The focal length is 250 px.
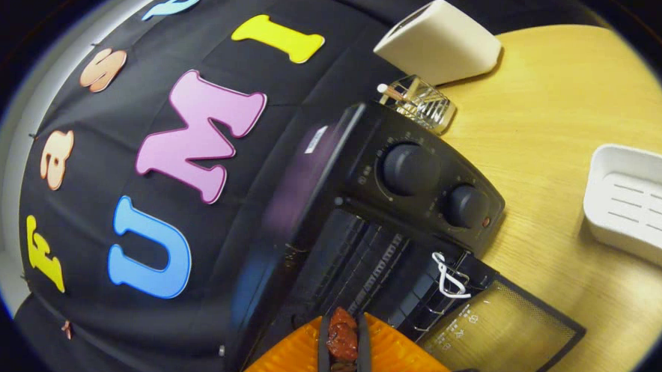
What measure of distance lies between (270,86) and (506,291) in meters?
0.705

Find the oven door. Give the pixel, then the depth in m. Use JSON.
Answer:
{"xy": [505, 332], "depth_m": 0.136}

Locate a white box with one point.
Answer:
(442, 40)

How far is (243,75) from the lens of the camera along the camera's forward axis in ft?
1.956

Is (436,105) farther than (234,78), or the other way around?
(234,78)

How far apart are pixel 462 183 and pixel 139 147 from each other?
2.501 feet

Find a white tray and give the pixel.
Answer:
[640, 206]

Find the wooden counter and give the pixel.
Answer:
(558,111)

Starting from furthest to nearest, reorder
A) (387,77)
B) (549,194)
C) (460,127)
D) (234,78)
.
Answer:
(387,77), (234,78), (460,127), (549,194)

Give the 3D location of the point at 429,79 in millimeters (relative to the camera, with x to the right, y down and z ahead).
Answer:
(198, -262, 439)

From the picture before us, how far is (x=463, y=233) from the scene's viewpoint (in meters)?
0.173

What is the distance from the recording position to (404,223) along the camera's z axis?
157 mm

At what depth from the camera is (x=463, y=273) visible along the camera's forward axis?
0.567 feet

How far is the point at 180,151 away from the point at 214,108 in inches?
6.36

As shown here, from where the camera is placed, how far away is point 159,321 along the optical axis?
531 mm

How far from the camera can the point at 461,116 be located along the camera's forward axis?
0.377m

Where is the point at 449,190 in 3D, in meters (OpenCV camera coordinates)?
(0.086, 0.002, 0.163)

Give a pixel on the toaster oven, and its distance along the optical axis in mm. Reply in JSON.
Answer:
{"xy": [378, 194], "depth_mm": 149}

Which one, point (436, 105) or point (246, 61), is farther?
point (246, 61)

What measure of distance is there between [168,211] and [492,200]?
2.360 ft

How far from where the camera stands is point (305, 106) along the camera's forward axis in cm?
64.2

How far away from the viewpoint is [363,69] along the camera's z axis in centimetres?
67.1

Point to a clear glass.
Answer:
(423, 100)
